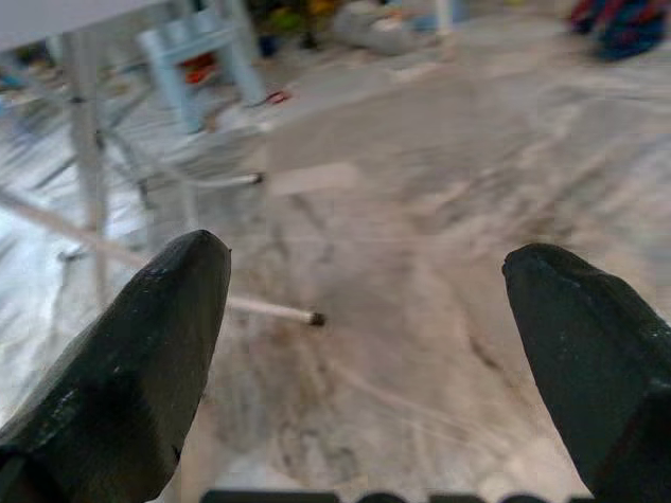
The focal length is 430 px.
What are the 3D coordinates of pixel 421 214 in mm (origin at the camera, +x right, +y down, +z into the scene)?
(221, -95, 1105)

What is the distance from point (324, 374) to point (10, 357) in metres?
0.777

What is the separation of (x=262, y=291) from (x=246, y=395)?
0.808 feet

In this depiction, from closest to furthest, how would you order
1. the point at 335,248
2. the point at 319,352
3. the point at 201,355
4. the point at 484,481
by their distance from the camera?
the point at 201,355
the point at 484,481
the point at 319,352
the point at 335,248

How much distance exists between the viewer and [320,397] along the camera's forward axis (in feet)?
2.770

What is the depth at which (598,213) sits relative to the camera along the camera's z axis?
101.5cm

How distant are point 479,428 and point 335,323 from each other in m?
0.345

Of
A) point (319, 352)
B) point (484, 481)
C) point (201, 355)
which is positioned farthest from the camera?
point (319, 352)

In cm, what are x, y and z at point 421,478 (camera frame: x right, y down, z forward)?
(14.6, 38.7, 73.3)

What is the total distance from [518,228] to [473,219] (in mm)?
107

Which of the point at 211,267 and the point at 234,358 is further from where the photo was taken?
the point at 234,358

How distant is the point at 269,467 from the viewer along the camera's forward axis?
30.91 inches

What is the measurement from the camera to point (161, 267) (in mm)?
77

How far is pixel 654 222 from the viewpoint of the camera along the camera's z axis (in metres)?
0.968

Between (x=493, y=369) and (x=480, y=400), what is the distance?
0.225 feet

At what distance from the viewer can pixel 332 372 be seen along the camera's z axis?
2.852ft

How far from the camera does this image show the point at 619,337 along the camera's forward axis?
6.4 cm

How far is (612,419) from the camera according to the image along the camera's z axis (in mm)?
65

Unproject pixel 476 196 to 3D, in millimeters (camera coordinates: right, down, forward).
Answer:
(368, -143, 1118)

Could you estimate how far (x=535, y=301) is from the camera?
87 mm

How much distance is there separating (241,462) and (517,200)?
87.1cm

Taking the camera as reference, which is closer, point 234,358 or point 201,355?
point 201,355

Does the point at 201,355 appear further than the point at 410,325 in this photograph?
No
